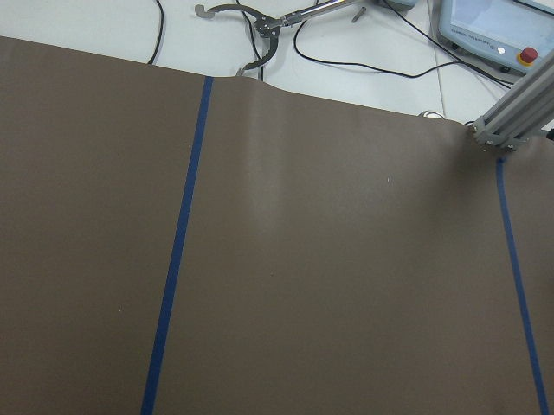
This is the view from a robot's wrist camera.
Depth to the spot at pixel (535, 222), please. roughly 519 mm
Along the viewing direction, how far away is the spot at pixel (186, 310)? roughly 387 mm
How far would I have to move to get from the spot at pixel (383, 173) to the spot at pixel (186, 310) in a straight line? roughly 287 mm
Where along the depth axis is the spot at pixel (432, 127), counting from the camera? roughly 550 mm
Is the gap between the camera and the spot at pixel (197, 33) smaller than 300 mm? no
